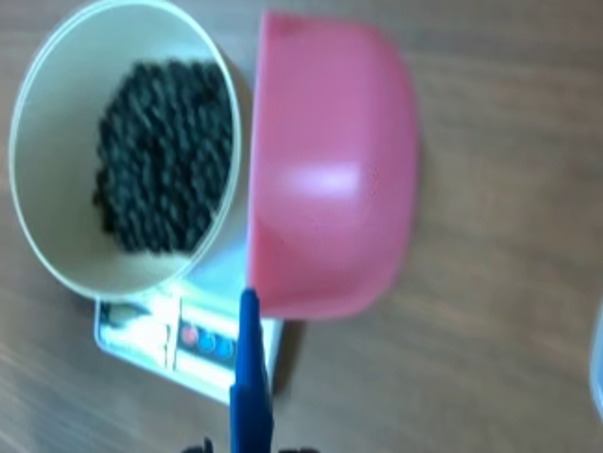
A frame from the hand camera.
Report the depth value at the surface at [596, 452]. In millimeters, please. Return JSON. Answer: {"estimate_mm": 321}
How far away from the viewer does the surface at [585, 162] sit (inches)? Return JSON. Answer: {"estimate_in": 12.9}
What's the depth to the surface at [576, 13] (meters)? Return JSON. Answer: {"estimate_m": 0.331}
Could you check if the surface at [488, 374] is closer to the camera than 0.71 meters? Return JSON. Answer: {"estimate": true}
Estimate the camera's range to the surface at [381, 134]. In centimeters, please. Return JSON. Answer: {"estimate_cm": 15.5}
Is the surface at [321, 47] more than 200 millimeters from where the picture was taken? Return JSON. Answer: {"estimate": false}
